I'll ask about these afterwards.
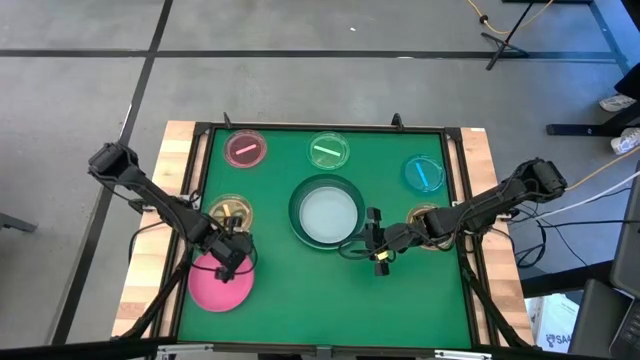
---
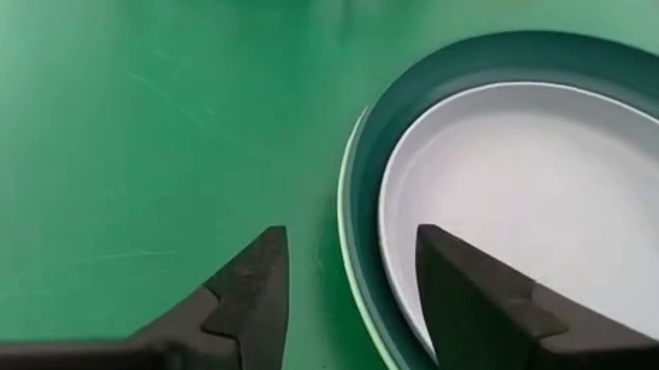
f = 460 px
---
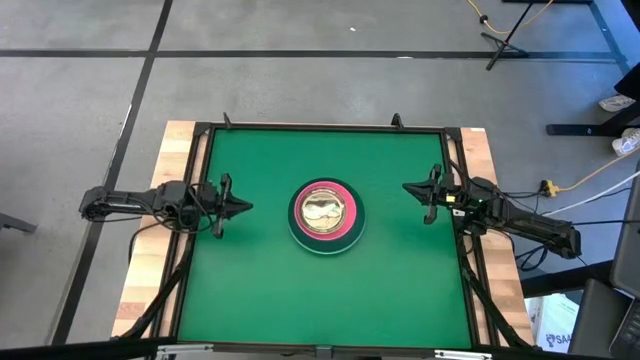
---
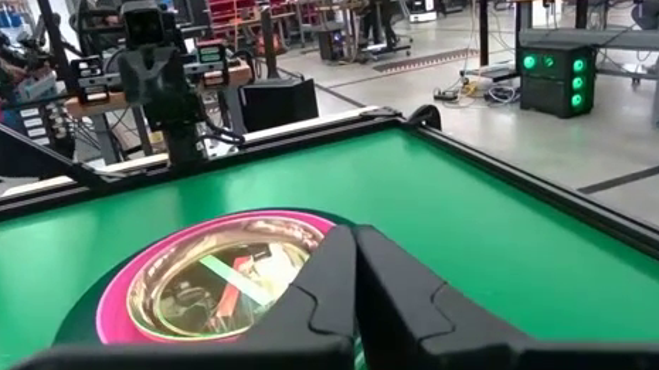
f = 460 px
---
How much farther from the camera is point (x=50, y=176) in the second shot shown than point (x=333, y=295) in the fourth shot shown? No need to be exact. 16 cm
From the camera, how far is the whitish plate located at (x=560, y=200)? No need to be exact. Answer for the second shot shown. 25 cm
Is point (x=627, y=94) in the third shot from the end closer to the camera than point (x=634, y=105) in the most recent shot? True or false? true
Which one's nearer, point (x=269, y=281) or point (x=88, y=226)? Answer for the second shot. point (x=269, y=281)
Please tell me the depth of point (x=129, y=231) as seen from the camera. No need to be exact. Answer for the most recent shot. 57 cm
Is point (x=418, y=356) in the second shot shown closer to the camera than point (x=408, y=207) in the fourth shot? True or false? true
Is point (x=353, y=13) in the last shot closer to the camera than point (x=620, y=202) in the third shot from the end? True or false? false
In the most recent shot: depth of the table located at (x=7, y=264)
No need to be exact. 53 cm
